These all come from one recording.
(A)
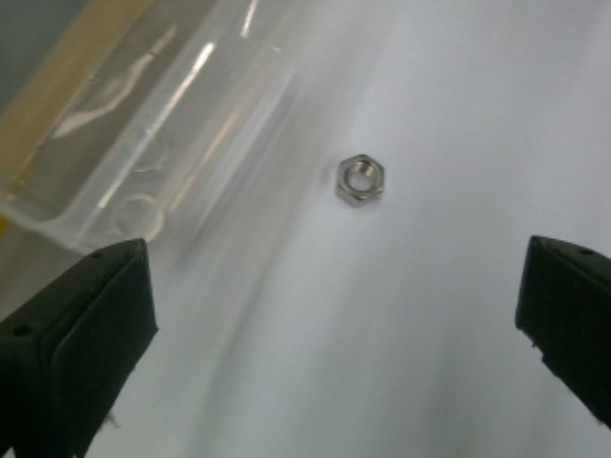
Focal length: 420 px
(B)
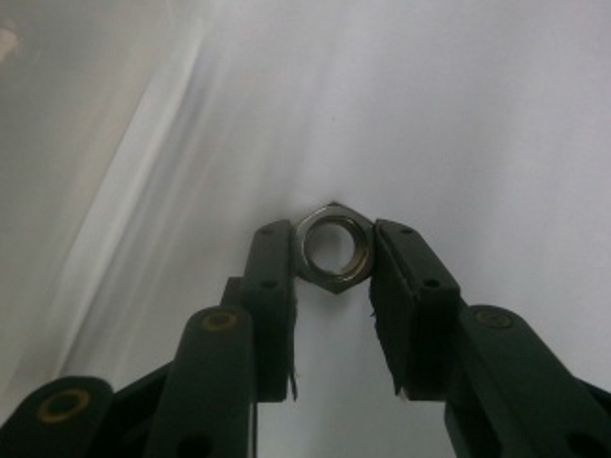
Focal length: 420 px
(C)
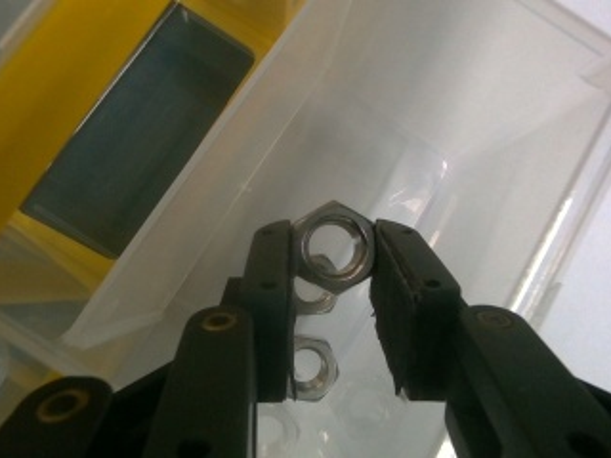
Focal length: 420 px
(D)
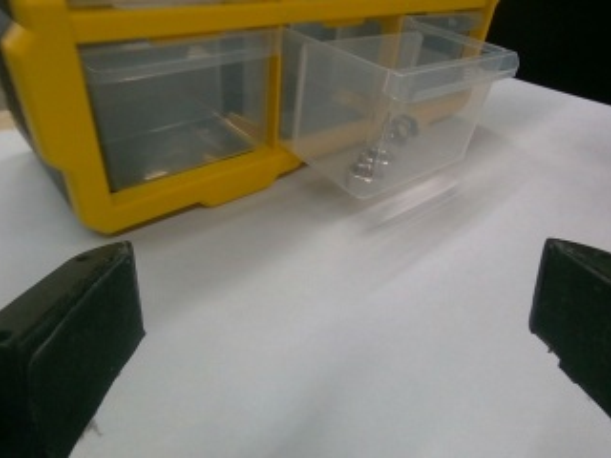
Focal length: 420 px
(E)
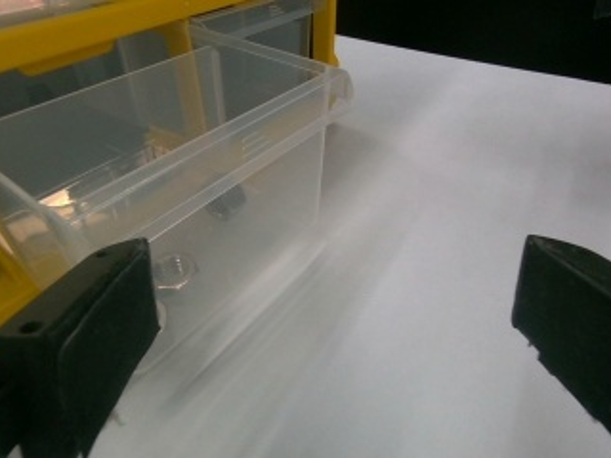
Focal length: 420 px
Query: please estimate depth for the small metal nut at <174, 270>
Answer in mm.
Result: 146
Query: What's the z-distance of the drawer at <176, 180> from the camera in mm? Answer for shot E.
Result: 112
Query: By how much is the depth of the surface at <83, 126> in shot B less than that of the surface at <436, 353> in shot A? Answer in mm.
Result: 80
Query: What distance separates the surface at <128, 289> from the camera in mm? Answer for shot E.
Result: 75
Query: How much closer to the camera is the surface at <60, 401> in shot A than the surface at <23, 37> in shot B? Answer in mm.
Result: 49
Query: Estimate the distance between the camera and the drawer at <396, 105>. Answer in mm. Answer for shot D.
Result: 215
